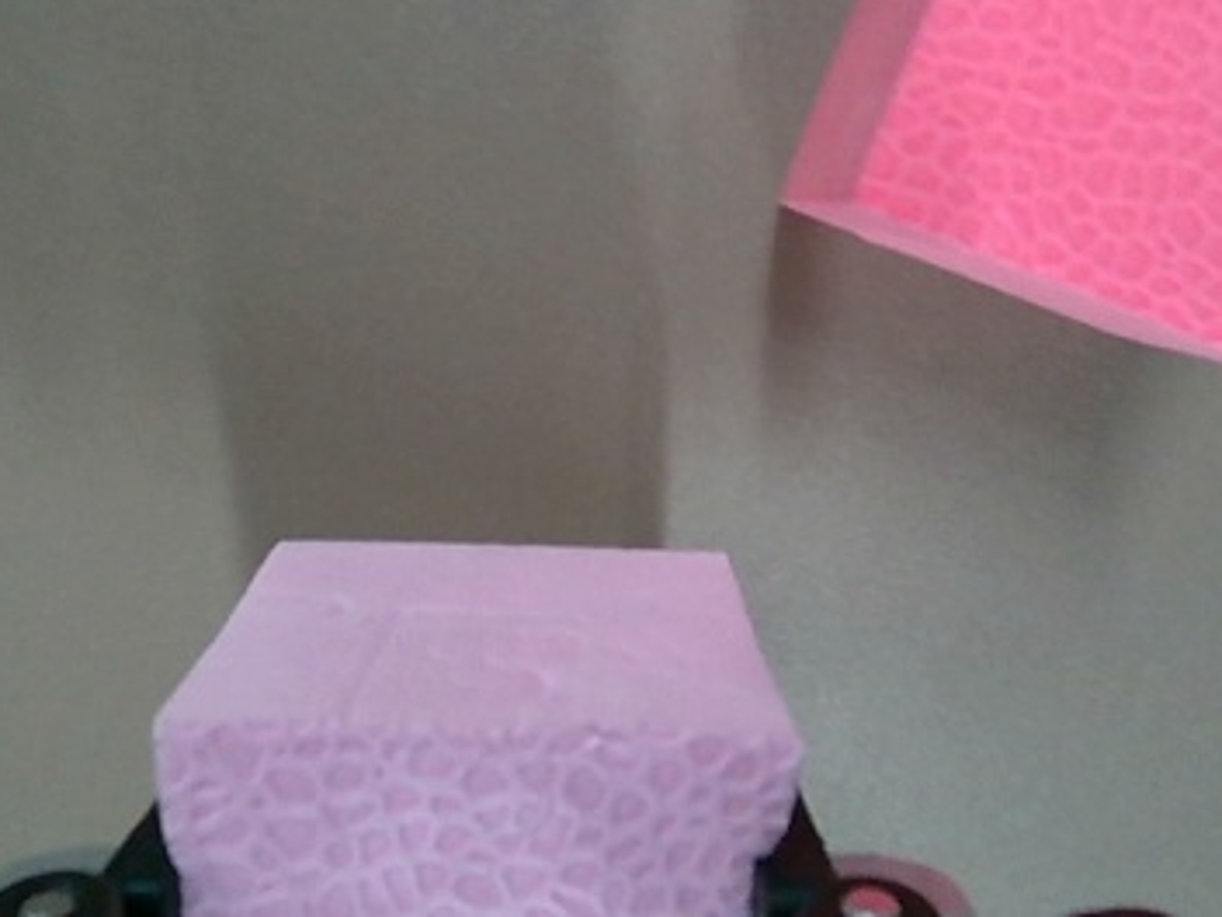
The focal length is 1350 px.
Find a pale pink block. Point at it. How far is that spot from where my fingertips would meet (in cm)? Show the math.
Where the fingertips would meet: at (492, 833), depth ~ 16.4 cm
Pale pink block: at (477, 786), depth ~ 12.1 cm
Forward = object depth - fingertip depth = 12.1 - 16.4 = -4.3 cm
Right of the fingertips ~ 0.1 cm
Down from the fingertips ~ -2.1 cm
Straight-line distance = sqrt(forward**2 + right**2 + down**2) = sqrt((-4.3)**2 + 0.1**2 + (-2.1)**2) = 4.8 cm
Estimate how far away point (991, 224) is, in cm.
15.0
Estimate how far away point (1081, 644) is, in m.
0.218
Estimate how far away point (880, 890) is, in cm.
11.6
